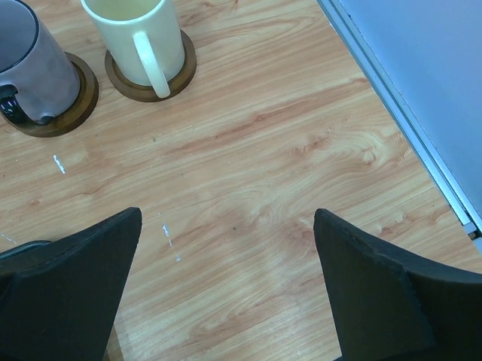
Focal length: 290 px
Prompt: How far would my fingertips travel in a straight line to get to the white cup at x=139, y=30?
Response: 0.206 metres

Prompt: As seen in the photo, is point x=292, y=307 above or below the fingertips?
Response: below

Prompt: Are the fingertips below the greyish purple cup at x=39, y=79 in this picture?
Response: yes

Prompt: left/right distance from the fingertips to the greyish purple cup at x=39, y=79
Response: left 0.180 metres

